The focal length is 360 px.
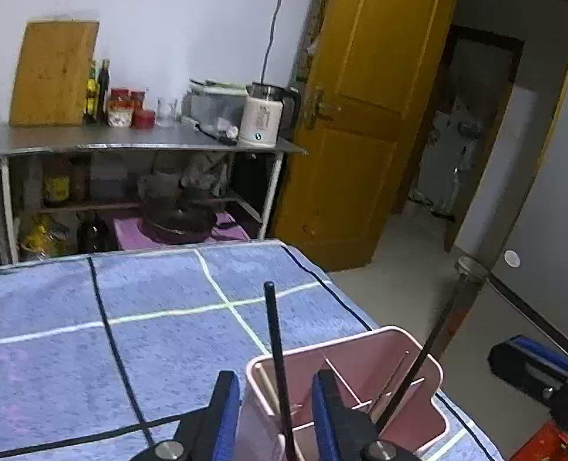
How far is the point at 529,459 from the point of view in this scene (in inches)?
34.89

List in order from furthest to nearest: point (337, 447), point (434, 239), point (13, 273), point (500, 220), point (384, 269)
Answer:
1. point (434, 239)
2. point (500, 220)
3. point (384, 269)
4. point (13, 273)
5. point (337, 447)

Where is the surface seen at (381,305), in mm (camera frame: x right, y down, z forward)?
(532, 397, 1884)

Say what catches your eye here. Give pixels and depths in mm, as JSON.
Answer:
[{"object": "blue checked counter cloth", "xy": [44, 355], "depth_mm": 312}]

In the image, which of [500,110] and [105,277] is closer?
[105,277]

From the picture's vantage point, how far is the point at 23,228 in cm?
117.1

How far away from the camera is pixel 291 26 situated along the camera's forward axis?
1601 mm

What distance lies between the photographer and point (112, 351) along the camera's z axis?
0.347 meters

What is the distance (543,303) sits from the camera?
0.879 m

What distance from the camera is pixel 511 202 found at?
246.8 centimetres

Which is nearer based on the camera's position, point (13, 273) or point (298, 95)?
point (13, 273)

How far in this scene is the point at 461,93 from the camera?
328.3 cm

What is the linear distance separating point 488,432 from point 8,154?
6.097ft

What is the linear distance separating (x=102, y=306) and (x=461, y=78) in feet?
12.394

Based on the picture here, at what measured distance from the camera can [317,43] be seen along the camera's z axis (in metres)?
1.380

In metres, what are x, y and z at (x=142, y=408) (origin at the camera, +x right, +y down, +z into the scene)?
(-0.135, 0.165, 0.292)

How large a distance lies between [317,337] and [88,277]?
324mm

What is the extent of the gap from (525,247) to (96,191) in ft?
5.190
